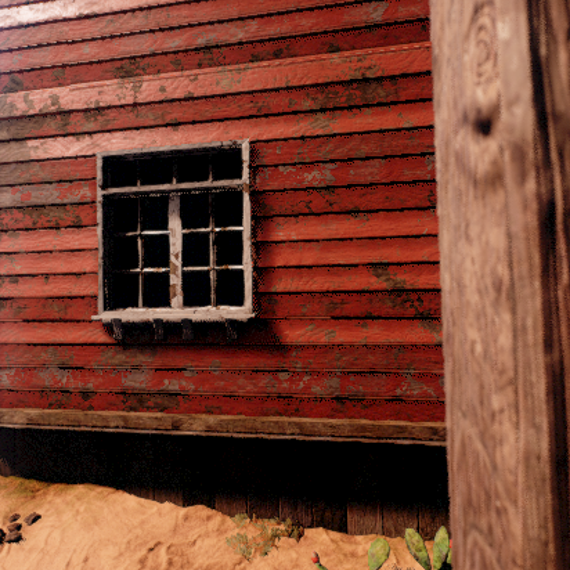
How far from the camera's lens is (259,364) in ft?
12.2

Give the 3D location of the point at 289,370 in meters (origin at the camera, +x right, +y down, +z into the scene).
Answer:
(0.04, 0.70, 3.68)

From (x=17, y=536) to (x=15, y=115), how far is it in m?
3.64

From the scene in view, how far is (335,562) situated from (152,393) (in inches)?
77.3

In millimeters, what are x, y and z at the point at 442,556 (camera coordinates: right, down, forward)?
(897, 1548, 2603)

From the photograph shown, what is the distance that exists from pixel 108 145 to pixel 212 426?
8.65 feet

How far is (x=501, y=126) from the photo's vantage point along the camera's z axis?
0.33 meters

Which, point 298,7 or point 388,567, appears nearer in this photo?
point 388,567

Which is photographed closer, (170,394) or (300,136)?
(300,136)

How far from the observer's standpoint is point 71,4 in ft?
13.1

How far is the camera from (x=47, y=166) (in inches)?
160

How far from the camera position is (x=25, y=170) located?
4.10m

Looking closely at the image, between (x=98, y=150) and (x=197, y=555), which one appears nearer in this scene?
(x=197, y=555)

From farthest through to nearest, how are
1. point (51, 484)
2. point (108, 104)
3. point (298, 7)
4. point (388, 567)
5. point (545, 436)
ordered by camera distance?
point (51, 484) → point (108, 104) → point (298, 7) → point (388, 567) → point (545, 436)

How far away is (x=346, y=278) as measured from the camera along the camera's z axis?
141 inches

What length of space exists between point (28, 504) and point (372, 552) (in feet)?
9.79

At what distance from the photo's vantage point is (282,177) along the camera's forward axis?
12.0 ft

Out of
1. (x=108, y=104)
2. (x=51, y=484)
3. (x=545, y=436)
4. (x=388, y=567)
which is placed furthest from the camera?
(x=51, y=484)

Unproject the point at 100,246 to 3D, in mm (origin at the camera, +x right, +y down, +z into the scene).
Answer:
(-1652, -346, 3930)

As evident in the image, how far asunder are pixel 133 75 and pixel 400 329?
322cm

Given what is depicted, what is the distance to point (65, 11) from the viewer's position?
400cm

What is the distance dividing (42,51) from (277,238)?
289 cm

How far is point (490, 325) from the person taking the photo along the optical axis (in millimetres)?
361
